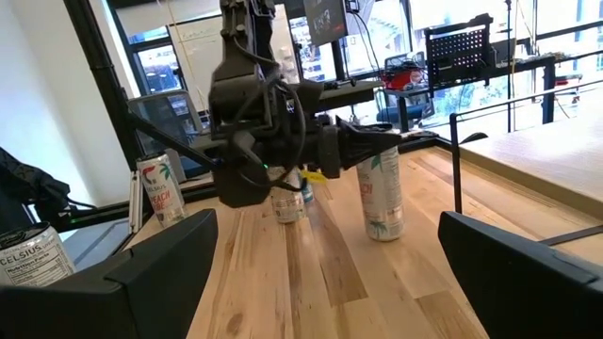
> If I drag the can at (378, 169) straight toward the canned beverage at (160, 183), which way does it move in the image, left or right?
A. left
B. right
A
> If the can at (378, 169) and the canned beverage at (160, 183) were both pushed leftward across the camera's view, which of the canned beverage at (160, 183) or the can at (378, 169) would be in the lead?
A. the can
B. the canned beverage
B
